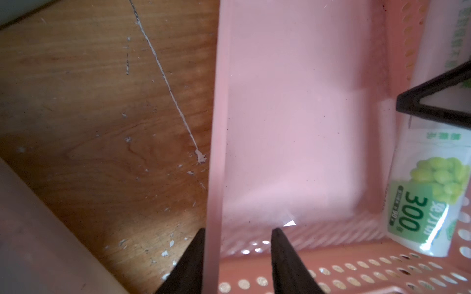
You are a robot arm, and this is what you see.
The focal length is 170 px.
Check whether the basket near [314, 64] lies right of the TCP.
Yes
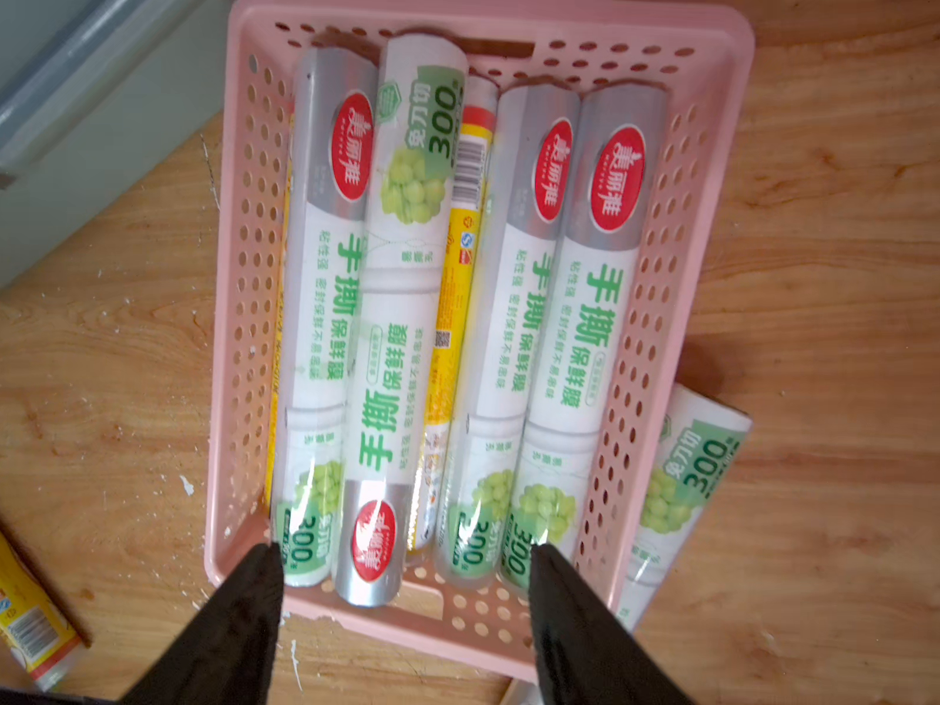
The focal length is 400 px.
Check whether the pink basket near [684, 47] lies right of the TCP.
Yes
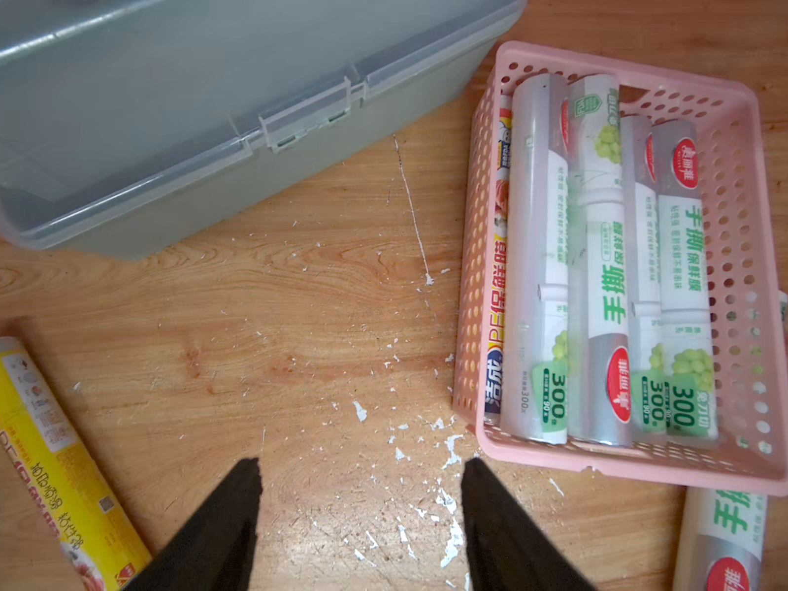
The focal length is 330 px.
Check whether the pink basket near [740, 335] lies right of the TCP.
Yes
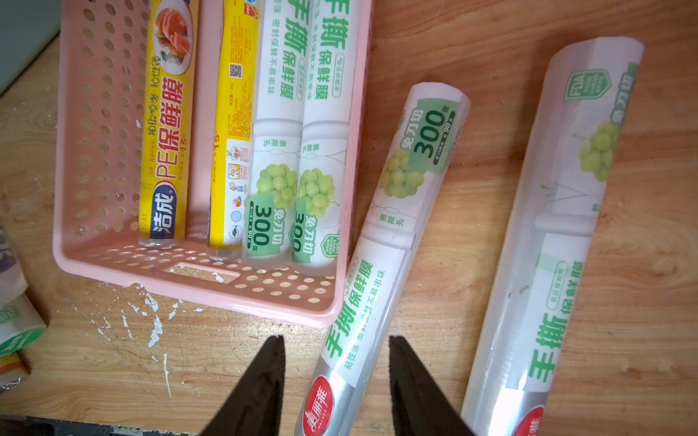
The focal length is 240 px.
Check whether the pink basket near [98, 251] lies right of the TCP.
No
